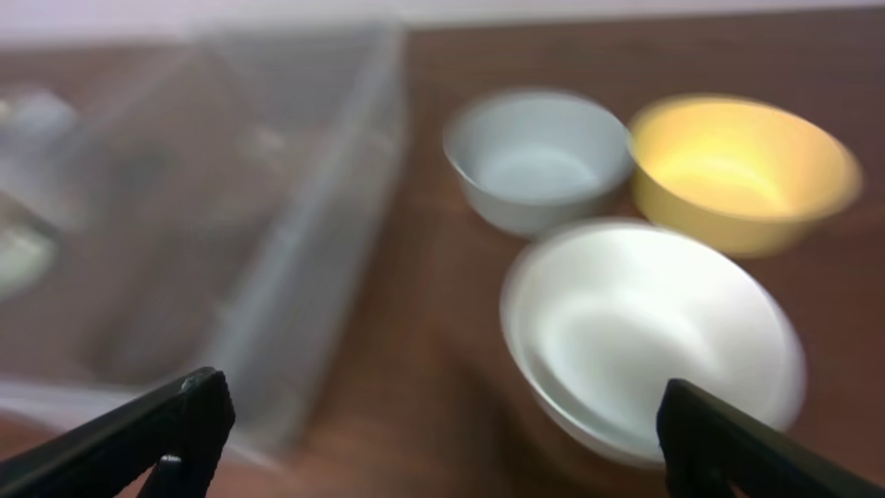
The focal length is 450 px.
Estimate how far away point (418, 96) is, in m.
0.448
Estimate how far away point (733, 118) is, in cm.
30.4
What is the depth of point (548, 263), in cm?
23.8
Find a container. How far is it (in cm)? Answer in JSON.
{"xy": [535, 143], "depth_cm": 35.7}
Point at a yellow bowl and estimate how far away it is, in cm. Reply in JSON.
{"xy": [744, 173], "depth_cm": 31.5}
